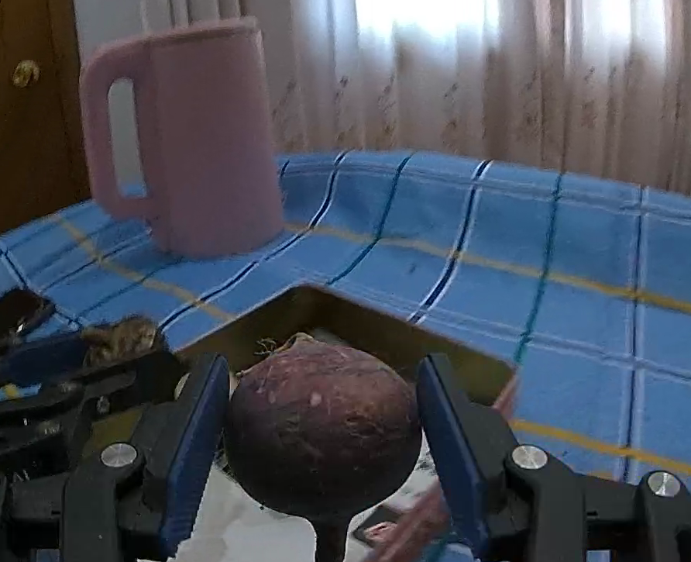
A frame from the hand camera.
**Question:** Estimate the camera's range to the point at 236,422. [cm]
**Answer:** 10.7

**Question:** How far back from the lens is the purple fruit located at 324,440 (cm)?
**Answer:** 9.9

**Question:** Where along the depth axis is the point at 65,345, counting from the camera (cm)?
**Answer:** 16.9

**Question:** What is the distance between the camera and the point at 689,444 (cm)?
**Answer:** 19.9

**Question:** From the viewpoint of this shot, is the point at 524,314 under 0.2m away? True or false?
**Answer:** False

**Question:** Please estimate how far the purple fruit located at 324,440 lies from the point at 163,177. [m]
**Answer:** 0.362

